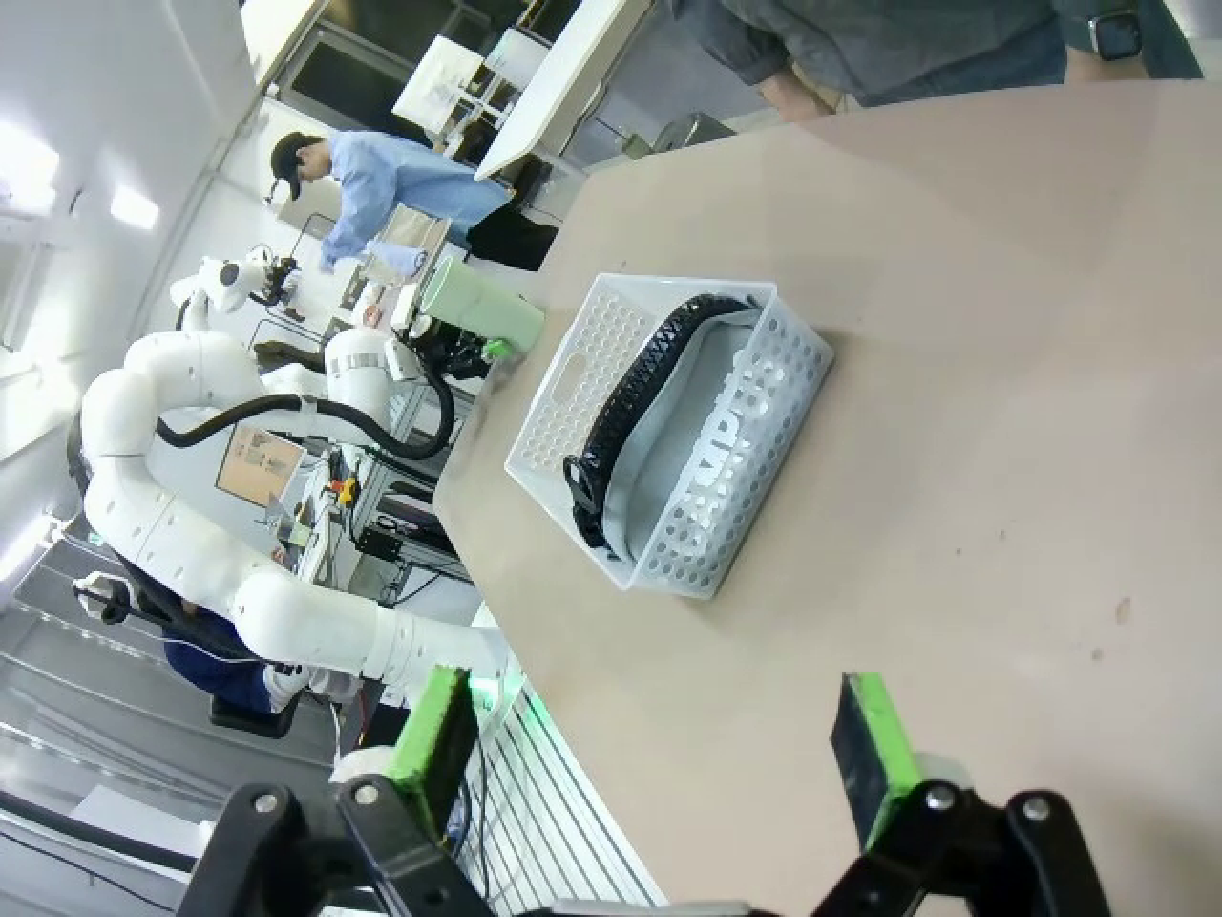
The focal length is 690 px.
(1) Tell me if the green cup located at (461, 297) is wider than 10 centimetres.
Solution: no
